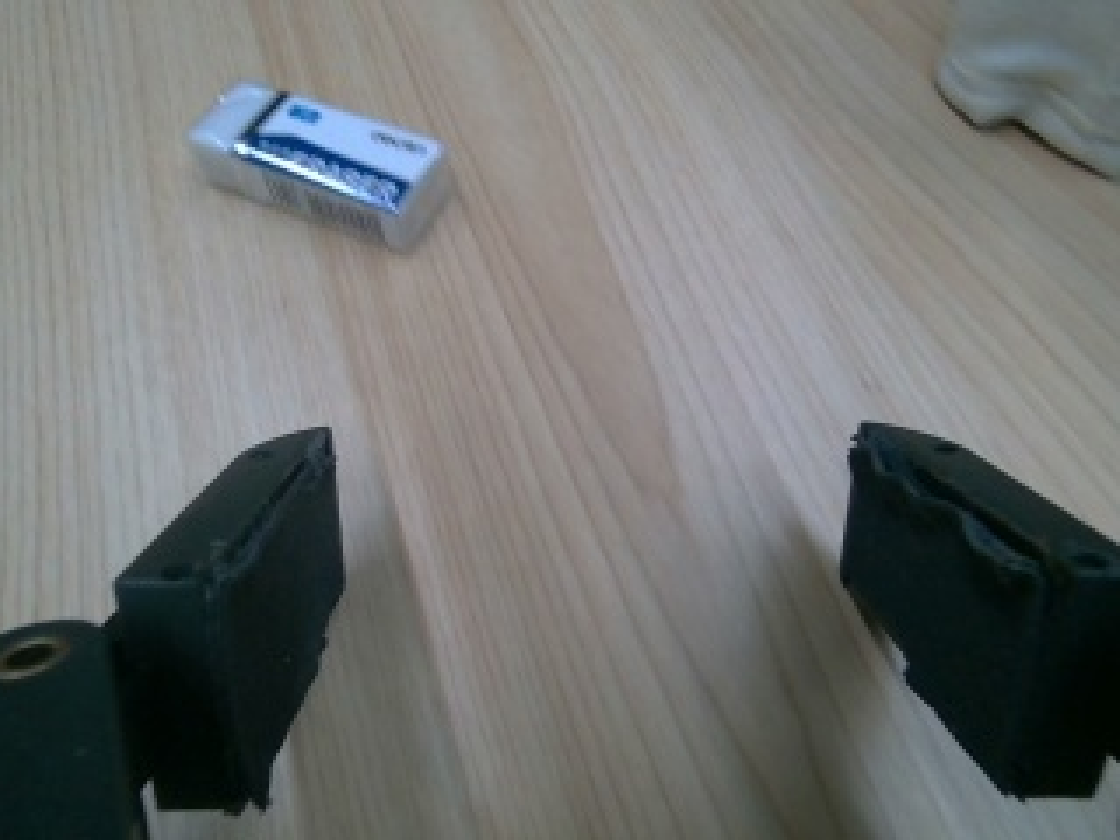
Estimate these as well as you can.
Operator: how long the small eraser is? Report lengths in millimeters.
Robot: 44 millimetres
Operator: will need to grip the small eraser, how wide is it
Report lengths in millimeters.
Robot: 19 millimetres
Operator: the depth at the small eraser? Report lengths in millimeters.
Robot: 127 millimetres
